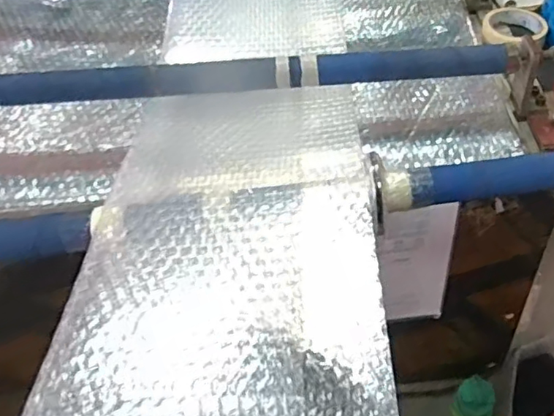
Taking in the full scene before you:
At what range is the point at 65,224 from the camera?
54.7cm

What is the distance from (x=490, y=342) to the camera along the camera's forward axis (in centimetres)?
97.2

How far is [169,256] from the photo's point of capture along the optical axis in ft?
1.54

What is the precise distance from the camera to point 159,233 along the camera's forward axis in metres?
0.49

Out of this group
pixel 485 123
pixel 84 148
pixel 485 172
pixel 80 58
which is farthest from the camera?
pixel 80 58

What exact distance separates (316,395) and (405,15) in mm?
633

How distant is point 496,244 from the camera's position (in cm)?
73.9

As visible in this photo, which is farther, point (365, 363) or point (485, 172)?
point (485, 172)

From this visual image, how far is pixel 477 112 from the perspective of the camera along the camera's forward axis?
66.4cm

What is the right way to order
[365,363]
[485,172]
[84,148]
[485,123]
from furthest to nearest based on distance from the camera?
[84,148] > [485,123] > [485,172] > [365,363]

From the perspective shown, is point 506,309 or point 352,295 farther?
point 506,309

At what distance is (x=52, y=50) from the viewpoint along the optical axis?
861 mm

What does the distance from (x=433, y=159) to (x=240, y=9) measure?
1.055 feet

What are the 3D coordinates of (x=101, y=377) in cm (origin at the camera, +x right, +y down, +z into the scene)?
(-10.6, 10.4, 40.1)

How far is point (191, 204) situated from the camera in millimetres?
508

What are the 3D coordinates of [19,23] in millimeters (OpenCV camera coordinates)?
(-382, -286, 919)

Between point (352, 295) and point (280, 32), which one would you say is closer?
point (352, 295)

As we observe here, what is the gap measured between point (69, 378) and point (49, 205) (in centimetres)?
30.9

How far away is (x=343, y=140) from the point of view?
651 mm

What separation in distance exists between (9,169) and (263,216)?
37.4 cm

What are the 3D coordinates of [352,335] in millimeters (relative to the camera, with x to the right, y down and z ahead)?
(56, 88, 407)

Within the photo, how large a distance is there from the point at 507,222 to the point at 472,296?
21.7cm

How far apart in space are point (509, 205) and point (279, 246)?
0.37 metres
